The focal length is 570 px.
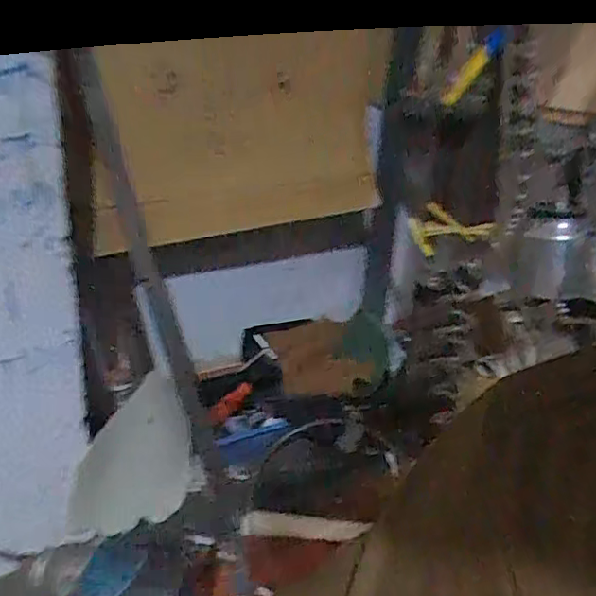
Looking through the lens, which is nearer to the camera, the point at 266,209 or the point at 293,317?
the point at 266,209

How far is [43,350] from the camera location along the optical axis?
0.639m

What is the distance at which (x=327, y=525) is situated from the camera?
0.803m

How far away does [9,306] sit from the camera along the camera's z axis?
0.599m

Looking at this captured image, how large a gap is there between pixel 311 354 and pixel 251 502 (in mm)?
277

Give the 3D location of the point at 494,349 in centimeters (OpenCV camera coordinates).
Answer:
(29.8, 7.8, 86.8)

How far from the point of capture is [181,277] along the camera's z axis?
3.088 feet

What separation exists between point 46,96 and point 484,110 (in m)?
0.575

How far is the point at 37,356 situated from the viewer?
0.637 metres

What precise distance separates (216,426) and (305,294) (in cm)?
38.5

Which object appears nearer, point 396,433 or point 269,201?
point 269,201

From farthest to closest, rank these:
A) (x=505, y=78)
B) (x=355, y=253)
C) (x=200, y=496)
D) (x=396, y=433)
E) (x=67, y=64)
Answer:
(x=355, y=253)
(x=396, y=433)
(x=200, y=496)
(x=505, y=78)
(x=67, y=64)

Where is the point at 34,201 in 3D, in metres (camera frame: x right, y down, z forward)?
(-0.265, -0.096, 0.575)

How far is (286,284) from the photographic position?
1106 mm

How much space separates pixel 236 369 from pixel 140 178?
47.8cm

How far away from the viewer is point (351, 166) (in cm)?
84.5

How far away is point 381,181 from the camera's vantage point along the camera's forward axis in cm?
94.0

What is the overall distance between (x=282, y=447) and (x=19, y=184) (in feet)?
1.829

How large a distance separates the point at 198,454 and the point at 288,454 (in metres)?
0.146

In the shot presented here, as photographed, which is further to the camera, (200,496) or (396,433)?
(396,433)

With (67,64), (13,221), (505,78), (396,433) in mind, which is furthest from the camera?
(396,433)

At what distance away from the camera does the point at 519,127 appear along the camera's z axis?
77.0 centimetres

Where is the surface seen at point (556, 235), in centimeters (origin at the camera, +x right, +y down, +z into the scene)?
(33.9, -8.2, 74.9)
